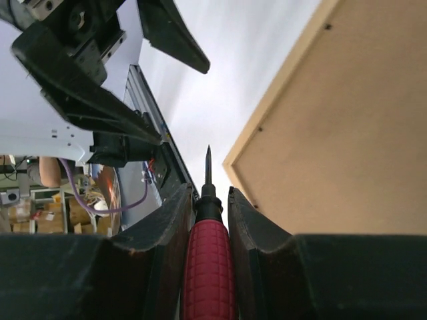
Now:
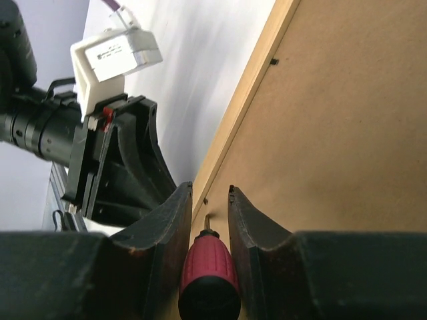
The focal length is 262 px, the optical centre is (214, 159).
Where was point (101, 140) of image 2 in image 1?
moved
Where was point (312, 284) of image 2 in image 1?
on the gripper
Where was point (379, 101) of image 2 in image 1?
out of view
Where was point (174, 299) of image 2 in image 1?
on the gripper
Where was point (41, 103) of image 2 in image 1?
moved
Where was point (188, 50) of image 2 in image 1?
out of view
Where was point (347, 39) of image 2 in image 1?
out of view
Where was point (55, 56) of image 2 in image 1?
out of view
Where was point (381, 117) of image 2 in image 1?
out of view
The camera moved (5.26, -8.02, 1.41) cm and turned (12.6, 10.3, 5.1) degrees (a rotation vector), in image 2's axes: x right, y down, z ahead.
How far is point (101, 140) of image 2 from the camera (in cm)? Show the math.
Match in image 1: it moved, so can't triangulate
Depth by eye ~ 20.0 cm
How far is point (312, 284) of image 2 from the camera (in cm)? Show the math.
Match in image 1: it moves with the camera, so can't triangulate
Depth by eye ~ 3.5 cm
